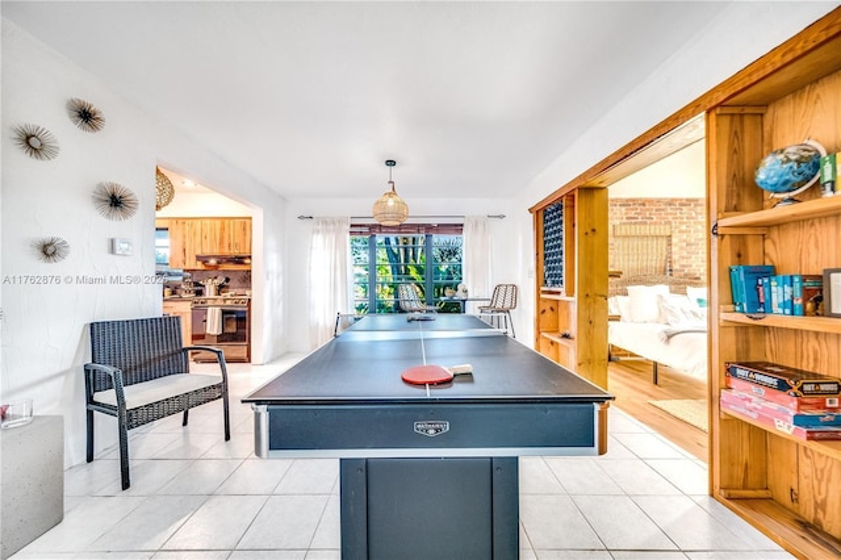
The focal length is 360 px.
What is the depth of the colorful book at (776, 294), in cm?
159.7
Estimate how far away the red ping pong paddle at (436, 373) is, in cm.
132.0
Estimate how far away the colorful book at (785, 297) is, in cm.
155.3
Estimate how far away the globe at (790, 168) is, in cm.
151.3
